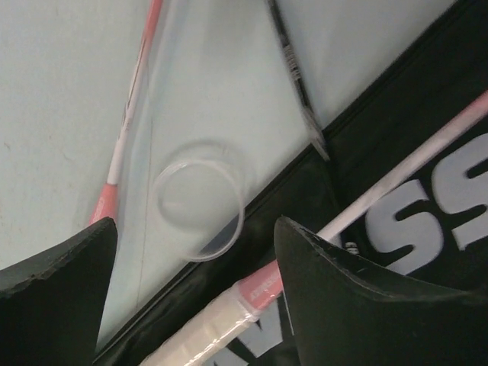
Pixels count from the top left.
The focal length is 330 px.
In this picture, the black CROSSWAY bag at pixel (x=457, y=69) is left of the gripper or right? Reply in plain English.
That's right.
How far does the arm still need to advance before the fingertips are even with the black CROSSWAY bag at pixel (x=457, y=69)? Reply in plain English.
About 7.2 centimeters along the axis.
